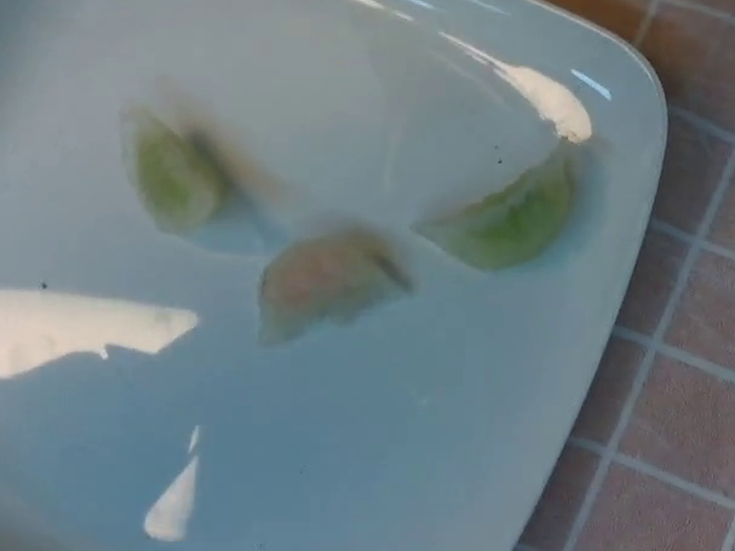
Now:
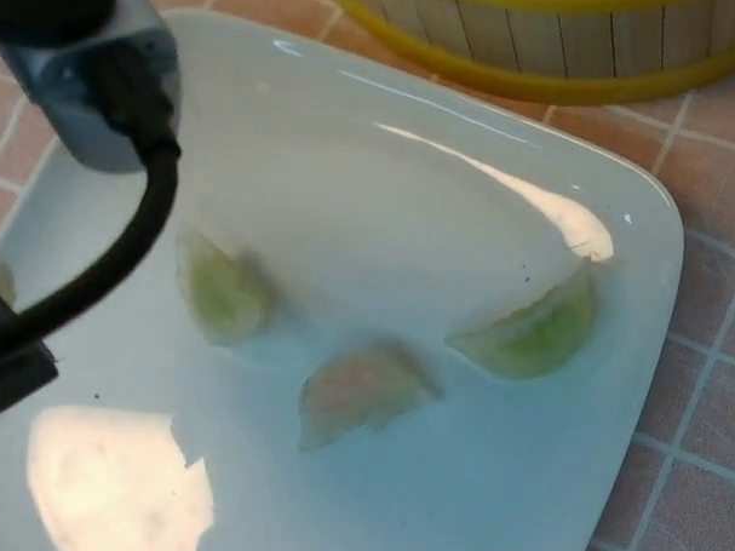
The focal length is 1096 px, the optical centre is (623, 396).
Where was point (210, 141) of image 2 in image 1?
[154, 6]
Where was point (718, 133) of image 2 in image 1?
[705, 1]
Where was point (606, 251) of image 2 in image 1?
[584, 131]
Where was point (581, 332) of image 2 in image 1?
[558, 218]
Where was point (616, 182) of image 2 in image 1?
[595, 54]
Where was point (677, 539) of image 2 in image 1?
[659, 436]
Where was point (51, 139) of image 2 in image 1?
out of view
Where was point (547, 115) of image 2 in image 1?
out of view
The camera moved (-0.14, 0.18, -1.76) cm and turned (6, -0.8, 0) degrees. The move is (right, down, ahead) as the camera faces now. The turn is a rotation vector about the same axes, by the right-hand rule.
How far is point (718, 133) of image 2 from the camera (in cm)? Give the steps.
Same point in image 1: (705, 1)
Lens distortion: small
Without the rotation = (705, 1) rotated by (-6, 0.8, 0) degrees = (718, 126)
Disparity in y = 126 - 133 = -7 px, too small to triangulate
Estimated depth ~ 42.1 cm
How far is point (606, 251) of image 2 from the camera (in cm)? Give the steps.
Same point in image 1: (584, 131)
Lens distortion: small
Without the rotation = (584, 131) rotated by (-6, 0.8, 0) degrees = (600, 250)
Disparity in x = 600 - 606 = -6 px, too small to triangulate
Estimated depth ~ 39.9 cm
